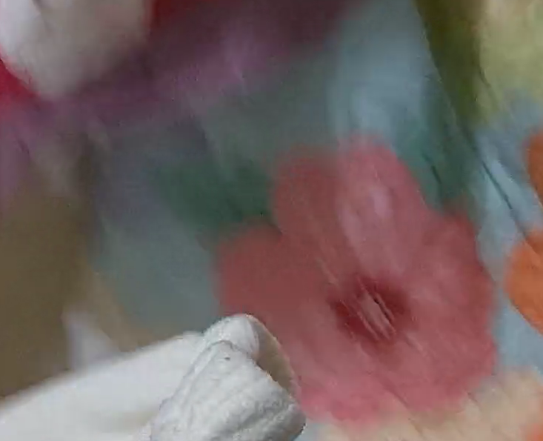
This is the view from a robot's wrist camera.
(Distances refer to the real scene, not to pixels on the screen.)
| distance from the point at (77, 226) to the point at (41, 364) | 103 millimetres |
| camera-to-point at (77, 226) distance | 278 millimetres |
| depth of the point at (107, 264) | 287 millimetres |
